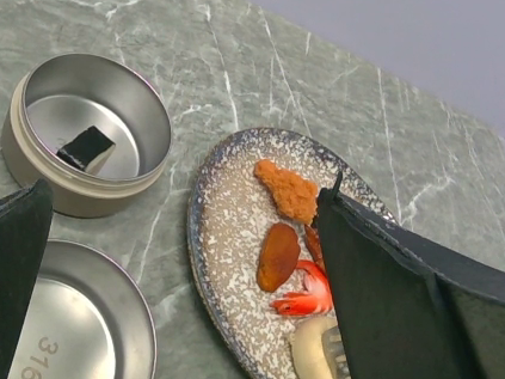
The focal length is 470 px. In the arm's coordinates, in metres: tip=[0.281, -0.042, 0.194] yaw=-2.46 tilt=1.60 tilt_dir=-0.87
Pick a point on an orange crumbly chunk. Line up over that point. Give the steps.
Orange crumbly chunk: at (294, 194)
Spot straight below the gripper: (29, 347)
Offset right in the image ≈ 0.189 m
Offset up in the image ≈ 0.157 m
Image right, in the arm's axes = (cos(yaw), sin(yaw)) = (cos(-2.46), sin(-2.46)) = (-0.777, -0.630)
Image up, in the arm's axes = (-sin(yaw), cos(yaw)) = (0.630, -0.777)
Move = offset right × image right + offset up × image up = 0.189 × (-0.777, -0.630) + 0.157 × (0.630, -0.777) = (-0.048, -0.241) m
New position = tip + move = (0.281, -0.042) + (-0.048, -0.241) = (0.233, -0.283) m
Length of the move = √((-0.048)² + (-0.241)²) = 0.246 m
Lined up before the move (within 0.02 m)? 0.246 ≥ 0.02, so no
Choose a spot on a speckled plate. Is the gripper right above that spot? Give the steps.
Speckled plate: at (231, 215)
Spot straight below the gripper: (29, 347)
Offset right in the image ≈ 0.137 m
Offset up in the image ≈ 0.131 m
Image right, in the arm's axes = (cos(yaw), sin(yaw)) = (cos(-2.46), sin(-2.46)) = (-0.777, -0.630)
Image up, in the arm's axes = (-sin(yaw), cos(yaw)) = (0.630, -0.777)
Move = offset right × image right + offset up × image up = 0.137 × (-0.777, -0.630) + 0.131 × (0.630, -0.777) = (-0.024, -0.188) m
New position = tip + move = (0.281, -0.042) + (-0.024, -0.188) = (0.257, -0.230) m
Length of the move = √((-0.024)² + (-0.188)²) = 0.190 m
Lined up (within 0.02 m)? 0.190 ≥ 0.02, so no
